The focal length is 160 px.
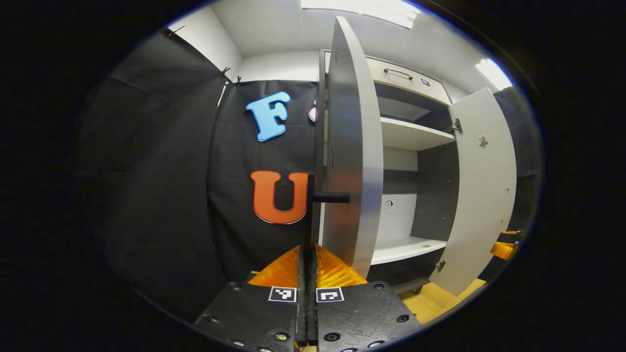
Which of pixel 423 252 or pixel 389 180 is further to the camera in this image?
pixel 389 180

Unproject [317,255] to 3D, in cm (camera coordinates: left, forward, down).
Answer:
(-0.5, 12.0, 7.6)

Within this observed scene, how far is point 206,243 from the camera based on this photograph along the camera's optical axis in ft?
2.11

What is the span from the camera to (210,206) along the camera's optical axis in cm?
67.9

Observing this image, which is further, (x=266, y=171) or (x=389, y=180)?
(x=266, y=171)

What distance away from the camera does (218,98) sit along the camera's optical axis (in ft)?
2.30

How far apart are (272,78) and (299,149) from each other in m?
0.61

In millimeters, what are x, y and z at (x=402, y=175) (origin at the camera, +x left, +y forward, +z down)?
(-378, 578, -10)

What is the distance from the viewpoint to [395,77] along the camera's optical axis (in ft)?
1.02

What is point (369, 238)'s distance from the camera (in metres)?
0.11

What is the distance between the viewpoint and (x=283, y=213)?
0.70 metres

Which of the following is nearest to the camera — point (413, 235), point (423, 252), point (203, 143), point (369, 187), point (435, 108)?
point (369, 187)

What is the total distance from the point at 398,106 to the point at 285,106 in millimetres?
551

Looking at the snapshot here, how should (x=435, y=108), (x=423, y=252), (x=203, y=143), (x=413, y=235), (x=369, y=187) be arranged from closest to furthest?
(x=369, y=187), (x=423, y=252), (x=435, y=108), (x=413, y=235), (x=203, y=143)

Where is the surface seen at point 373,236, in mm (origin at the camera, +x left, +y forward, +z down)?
(-51, 114, 55)

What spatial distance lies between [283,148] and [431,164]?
0.66 m

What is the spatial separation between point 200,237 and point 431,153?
1166 mm

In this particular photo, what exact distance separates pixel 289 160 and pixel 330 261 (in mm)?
646

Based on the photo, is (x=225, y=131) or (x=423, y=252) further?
(x=225, y=131)

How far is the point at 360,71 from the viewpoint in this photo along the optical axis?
123 mm

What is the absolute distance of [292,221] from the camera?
0.70 metres

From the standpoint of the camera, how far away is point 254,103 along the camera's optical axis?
72.1 centimetres

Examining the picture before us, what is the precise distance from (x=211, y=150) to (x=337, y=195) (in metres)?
0.81
